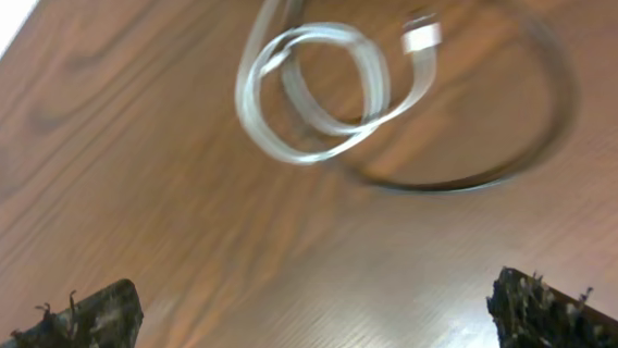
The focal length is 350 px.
Find the depth of the surface at (549, 337). A rough figure will do. -> 7 centimetres.
Can you tell me whether the surface at (182, 337) or the surface at (348, 120) is closer to the camera? -> The surface at (348, 120).
As seen in the photo, which lies farther from the camera: the surface at (403, 114) or the surface at (149, 347)? -> The surface at (149, 347).
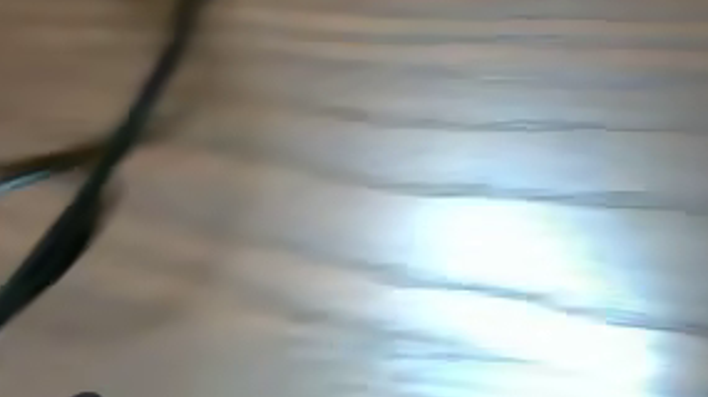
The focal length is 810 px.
Find the depth of the surface at (160, 93). A rough figure will do. -> 21 centimetres.
As seen in the photo, which lies farther from the camera: the surface at (331, 78) or the surface at (120, 241)? -> The surface at (120, 241).
